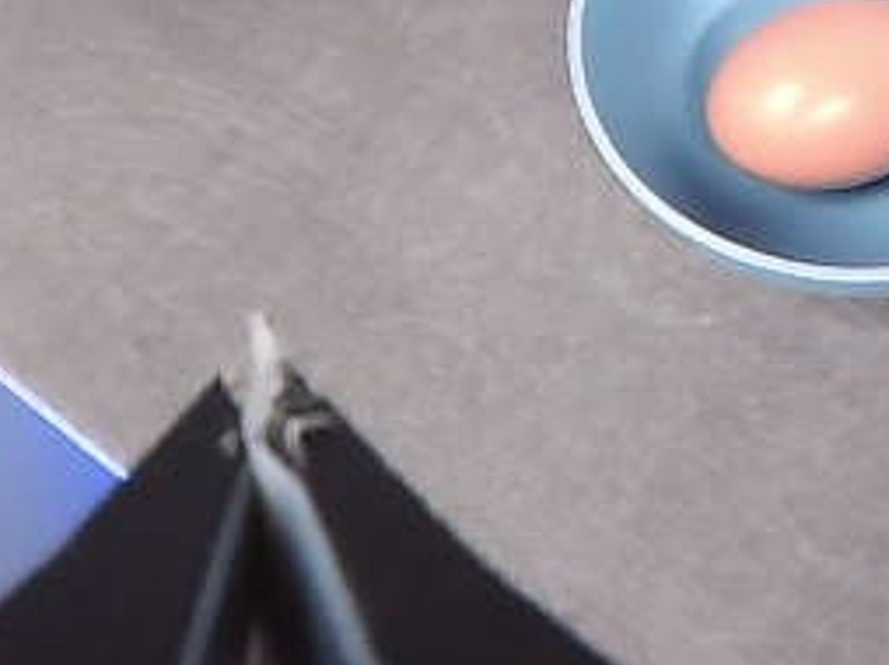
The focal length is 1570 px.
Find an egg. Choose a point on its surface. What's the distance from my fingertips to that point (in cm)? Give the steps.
Where the fingertips would meet: at (261, 411), depth ≈ 13.4 cm
Egg: at (831, 96), depth ≈ 35.5 cm
Ahead = object depth - fingertip depth = 35.5 - 13.4 = 22.1 cm
Right of the fingertips ≈ 12.8 cm
Down from the fingertips ≈ -2.8 cm
Total distance = √(ahead² + right² + down²) = √(22.1² + 12.8² + (-2.8)²) = 25.7 cm
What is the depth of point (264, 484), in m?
0.110
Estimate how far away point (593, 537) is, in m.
0.366
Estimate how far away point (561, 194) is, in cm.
40.6
